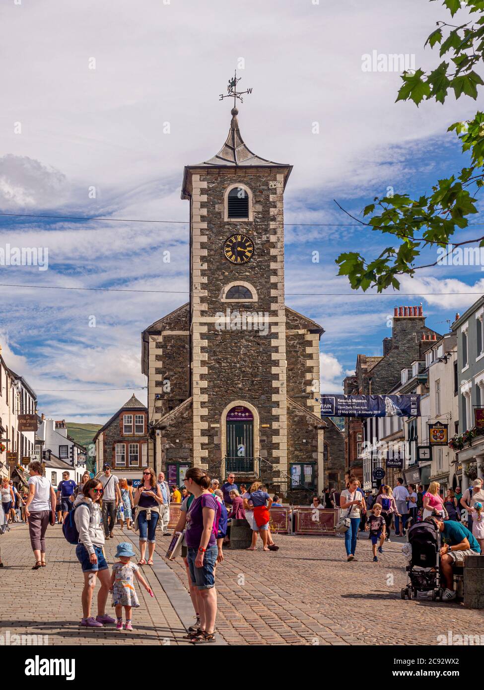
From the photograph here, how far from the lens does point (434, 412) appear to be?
4722 cm

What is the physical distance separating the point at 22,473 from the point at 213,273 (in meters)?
20.9

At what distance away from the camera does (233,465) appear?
40.2 metres

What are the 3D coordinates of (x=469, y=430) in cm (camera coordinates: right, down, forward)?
(869, 326, 3625)

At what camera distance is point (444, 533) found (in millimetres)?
14375

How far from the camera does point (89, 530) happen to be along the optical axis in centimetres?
1024

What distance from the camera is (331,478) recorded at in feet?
145

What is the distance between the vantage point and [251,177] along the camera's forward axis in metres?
42.7

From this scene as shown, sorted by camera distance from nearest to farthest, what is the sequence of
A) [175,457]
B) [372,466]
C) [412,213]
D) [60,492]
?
[412,213] < [60,492] < [175,457] < [372,466]

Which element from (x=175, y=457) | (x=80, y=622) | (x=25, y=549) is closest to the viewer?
(x=80, y=622)

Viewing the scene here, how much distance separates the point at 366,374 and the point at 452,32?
201 ft

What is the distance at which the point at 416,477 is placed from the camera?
53875 millimetres

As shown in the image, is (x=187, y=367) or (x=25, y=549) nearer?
(x=25, y=549)

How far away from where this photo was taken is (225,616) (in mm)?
10969

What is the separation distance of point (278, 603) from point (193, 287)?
3042 centimetres

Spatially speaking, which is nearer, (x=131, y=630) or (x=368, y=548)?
(x=131, y=630)

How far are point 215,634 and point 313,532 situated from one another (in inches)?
737

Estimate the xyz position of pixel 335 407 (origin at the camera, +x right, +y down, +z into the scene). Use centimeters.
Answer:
(416, 280, 4222)

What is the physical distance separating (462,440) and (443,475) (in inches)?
376

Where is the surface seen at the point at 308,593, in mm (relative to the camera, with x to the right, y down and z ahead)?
(929, 3476, 13234)

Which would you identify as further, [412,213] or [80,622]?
[80,622]

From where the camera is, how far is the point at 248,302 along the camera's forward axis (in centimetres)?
4175

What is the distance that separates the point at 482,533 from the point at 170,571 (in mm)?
6348
